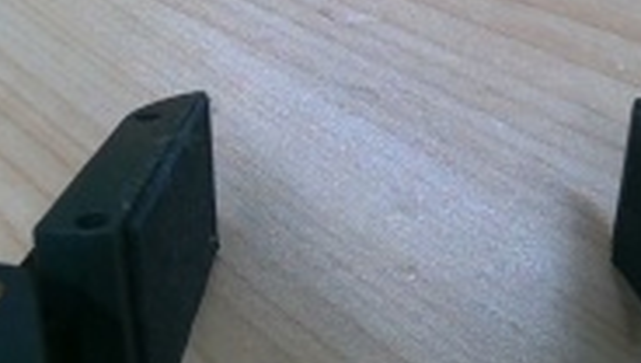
- point [280, 190] z-depth: 113 mm
- camera depth of point [381, 19]: 125 mm
- point [489, 158] or point [161, 123] nearer camera: point [161, 123]
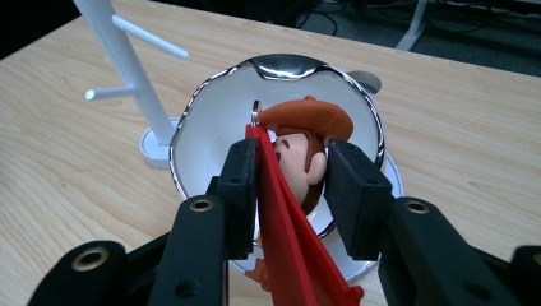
- point [254, 36] z-depth: 420 mm
- camera depth of point [407, 97]: 307 mm
- point [461, 102] or point [134, 111] nearer camera: point [461, 102]
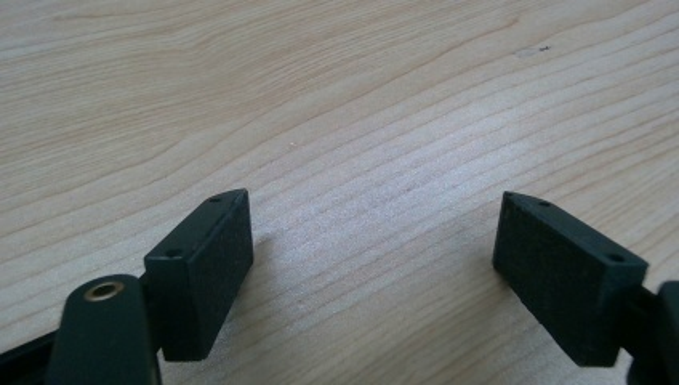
- point [5, 196] z-depth: 111 mm
- camera depth of point [335, 117]: 131 mm
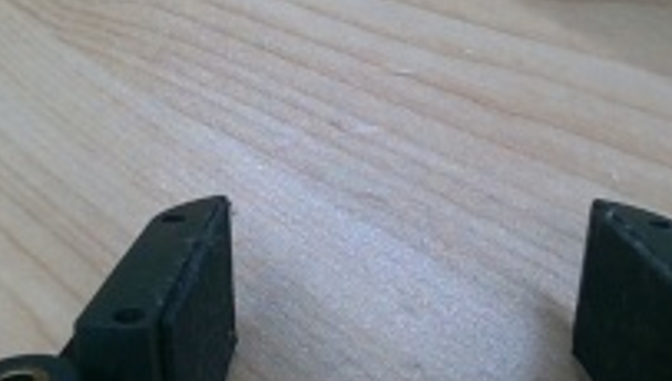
- point [312, 117] z-depth: 130 mm
- camera depth of point [461, 163]: 124 mm
